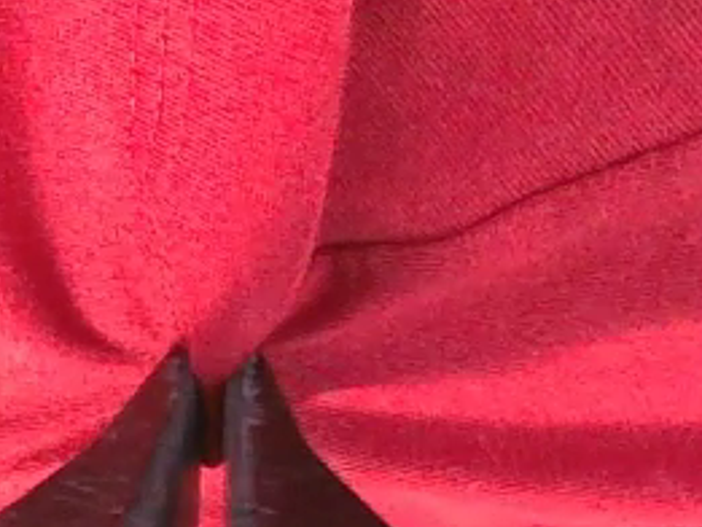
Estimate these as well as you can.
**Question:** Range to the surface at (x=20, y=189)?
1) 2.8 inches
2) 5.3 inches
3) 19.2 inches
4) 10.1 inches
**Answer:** 2

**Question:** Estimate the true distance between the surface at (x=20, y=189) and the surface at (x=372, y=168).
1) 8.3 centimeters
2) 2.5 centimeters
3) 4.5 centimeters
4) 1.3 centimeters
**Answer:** 3

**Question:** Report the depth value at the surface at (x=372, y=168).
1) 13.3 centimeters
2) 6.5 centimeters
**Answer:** 1

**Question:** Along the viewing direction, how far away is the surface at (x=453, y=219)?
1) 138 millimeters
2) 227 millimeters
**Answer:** 1

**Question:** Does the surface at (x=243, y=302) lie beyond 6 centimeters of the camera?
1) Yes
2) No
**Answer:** 1

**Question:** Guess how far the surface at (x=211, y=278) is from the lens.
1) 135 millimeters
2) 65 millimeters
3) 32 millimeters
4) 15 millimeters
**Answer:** 1

